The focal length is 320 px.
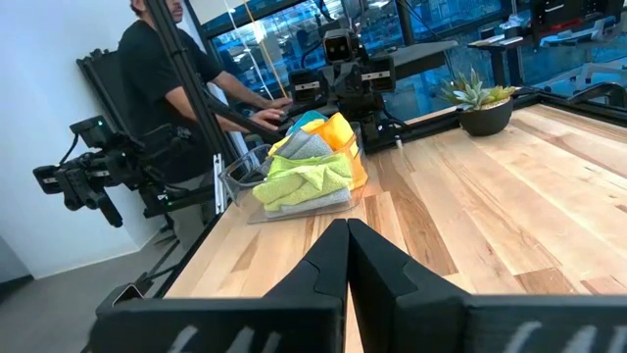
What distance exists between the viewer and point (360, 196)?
0.56m

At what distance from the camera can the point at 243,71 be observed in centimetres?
366.7

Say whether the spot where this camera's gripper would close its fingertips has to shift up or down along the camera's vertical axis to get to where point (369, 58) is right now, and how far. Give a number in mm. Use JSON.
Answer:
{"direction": "up", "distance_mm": 232}

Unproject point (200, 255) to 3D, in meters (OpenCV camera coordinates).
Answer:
(-0.207, 0.135, 0.549)

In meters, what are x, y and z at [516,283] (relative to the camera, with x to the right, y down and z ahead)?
(0.182, 0.098, 0.290)

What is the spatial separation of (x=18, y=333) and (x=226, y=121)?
2.63 metres

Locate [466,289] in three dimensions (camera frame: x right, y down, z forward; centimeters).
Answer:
(14.2, 10.8, 30.3)

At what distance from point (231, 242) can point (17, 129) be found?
318.4 centimetres

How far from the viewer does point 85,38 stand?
2.89 m

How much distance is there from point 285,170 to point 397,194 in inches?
7.64

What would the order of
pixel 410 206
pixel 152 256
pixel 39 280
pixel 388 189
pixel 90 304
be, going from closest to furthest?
pixel 410 206 → pixel 388 189 → pixel 90 304 → pixel 152 256 → pixel 39 280

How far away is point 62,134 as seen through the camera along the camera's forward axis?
8.869 ft

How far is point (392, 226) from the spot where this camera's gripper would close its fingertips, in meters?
0.35

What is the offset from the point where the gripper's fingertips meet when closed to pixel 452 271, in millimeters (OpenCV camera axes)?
(128, 79, 221)

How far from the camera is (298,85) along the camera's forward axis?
0.60 m

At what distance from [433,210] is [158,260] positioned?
2.72 meters

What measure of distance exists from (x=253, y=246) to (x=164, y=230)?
10.332 ft

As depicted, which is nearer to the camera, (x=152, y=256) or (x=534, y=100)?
(x=534, y=100)

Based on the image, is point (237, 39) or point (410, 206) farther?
point (237, 39)

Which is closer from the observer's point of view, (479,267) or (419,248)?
(479,267)

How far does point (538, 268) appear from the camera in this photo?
0.977 ft

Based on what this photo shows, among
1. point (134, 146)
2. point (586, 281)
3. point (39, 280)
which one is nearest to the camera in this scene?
point (586, 281)

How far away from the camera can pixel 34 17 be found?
2.58m

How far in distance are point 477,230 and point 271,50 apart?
3.64 meters

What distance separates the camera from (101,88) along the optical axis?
280.2cm

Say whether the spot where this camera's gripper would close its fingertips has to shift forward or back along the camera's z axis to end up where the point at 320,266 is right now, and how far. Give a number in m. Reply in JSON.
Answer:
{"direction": "back", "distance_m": 0.039}

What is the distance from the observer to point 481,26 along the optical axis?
11.337 feet
